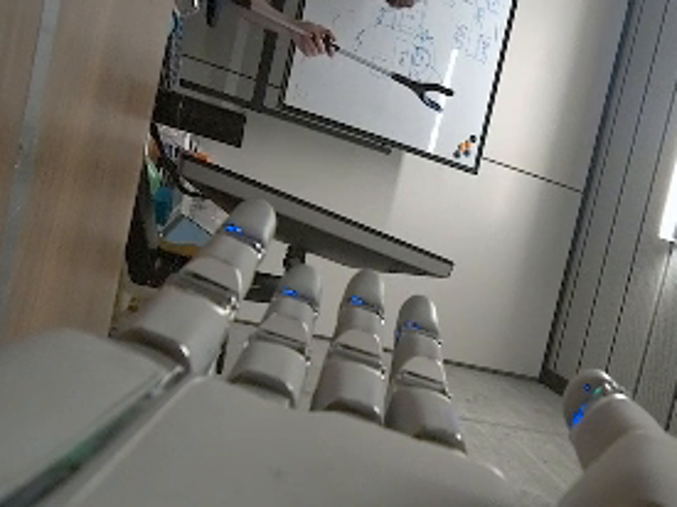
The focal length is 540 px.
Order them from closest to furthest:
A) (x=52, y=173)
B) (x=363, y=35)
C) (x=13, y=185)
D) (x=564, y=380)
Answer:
1. (x=13, y=185)
2. (x=52, y=173)
3. (x=363, y=35)
4. (x=564, y=380)

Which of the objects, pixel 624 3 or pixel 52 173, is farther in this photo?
pixel 624 3

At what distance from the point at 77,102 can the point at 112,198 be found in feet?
0.42

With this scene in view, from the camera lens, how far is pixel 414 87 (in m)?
2.10

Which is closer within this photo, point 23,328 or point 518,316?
point 23,328

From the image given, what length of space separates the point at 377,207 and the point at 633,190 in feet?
3.63

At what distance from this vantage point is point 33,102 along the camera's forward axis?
31.7cm

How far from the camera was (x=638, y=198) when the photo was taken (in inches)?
82.48

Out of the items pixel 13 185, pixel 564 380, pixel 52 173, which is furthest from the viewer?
pixel 564 380

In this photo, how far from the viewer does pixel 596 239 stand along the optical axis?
2.32m

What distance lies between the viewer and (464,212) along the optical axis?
2.44 meters

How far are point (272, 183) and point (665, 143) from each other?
5.273 feet

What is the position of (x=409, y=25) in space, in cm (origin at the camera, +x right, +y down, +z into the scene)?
(28.8, -79.6, 210.3)

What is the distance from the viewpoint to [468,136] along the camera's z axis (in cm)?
216.8

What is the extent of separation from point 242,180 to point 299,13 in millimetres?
1498

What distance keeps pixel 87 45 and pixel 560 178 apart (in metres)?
2.46

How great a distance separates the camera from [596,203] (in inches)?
93.84

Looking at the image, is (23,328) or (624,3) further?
(624,3)

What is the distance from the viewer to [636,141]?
7.174ft

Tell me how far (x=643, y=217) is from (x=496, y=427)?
1058 millimetres

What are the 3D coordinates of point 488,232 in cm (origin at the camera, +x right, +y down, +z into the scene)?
(71.1, -9.1, 246.9)

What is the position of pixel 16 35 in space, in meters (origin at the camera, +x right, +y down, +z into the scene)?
(-0.137, -0.088, 0.287)

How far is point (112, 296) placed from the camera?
0.56 metres
